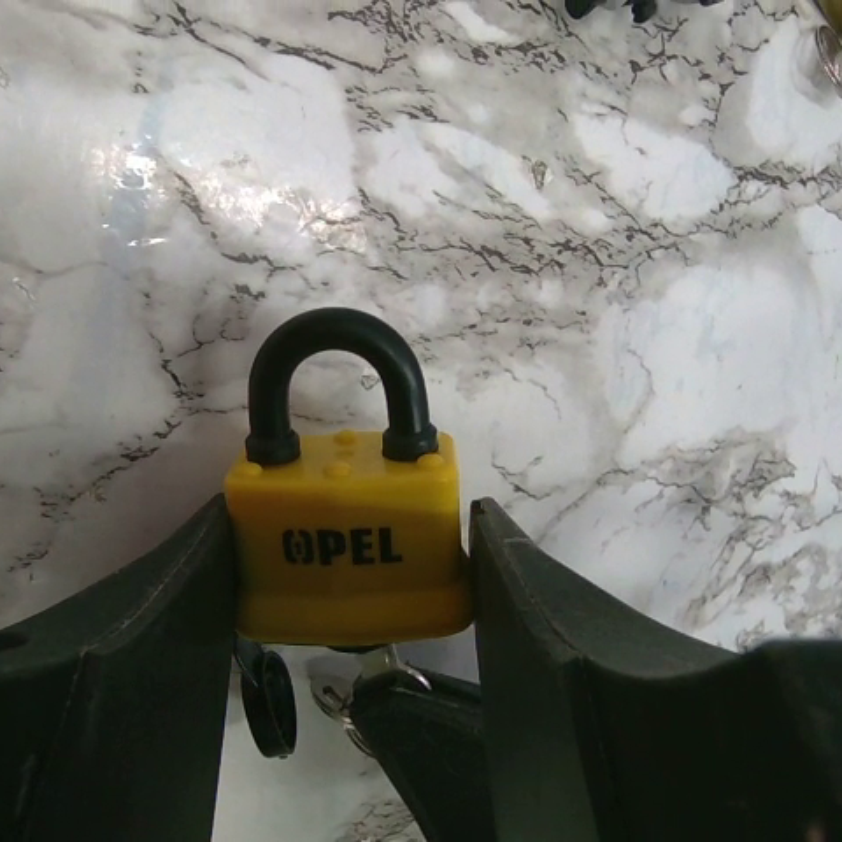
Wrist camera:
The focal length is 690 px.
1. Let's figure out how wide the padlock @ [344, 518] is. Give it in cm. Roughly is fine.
About 4 centimeters
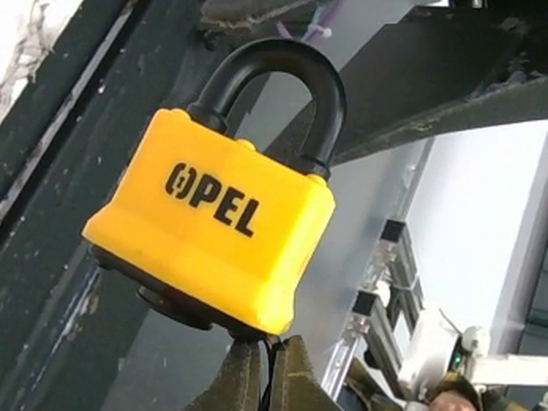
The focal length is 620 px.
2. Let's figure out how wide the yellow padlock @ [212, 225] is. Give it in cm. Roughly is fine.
About 4 centimeters
